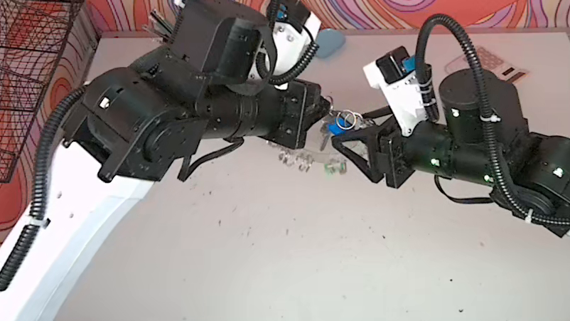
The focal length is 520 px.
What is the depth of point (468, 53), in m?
0.45
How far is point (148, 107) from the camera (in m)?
0.38
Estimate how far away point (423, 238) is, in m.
0.92
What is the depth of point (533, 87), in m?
1.13
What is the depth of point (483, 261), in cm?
90.3
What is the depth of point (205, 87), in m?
0.42
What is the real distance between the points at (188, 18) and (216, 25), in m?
0.03
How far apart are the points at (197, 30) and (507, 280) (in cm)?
71.8
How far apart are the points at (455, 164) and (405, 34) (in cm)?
77.8
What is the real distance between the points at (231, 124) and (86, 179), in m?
0.13
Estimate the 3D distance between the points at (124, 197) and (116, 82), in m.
0.09
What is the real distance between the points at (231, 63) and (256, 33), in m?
0.03
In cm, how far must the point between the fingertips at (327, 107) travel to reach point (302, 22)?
11.8
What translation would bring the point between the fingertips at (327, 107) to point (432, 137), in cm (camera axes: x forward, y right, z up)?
-4.8, 11.4, -3.0
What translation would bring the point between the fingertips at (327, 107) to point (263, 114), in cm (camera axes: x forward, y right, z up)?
-11.5, -6.2, -0.3
